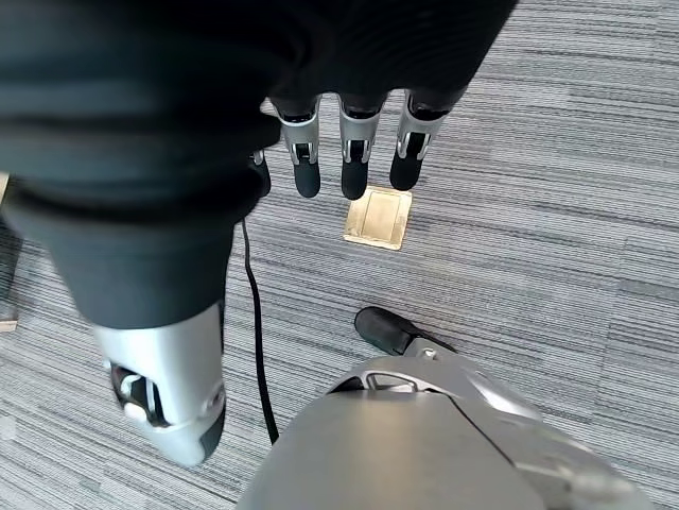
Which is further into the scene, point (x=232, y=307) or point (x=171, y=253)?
point (x=232, y=307)
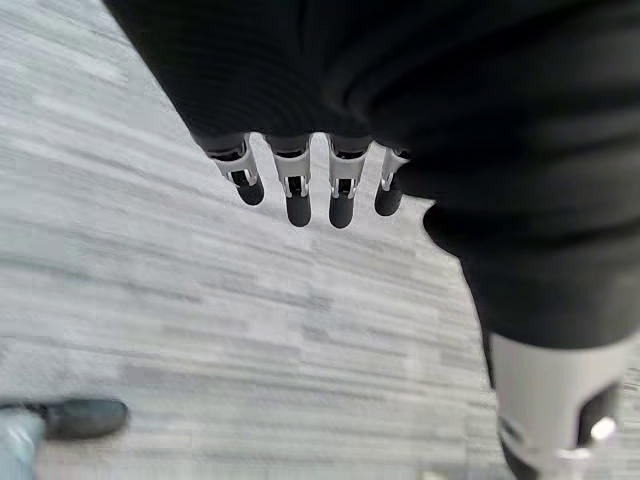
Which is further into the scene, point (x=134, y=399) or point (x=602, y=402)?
point (x=134, y=399)
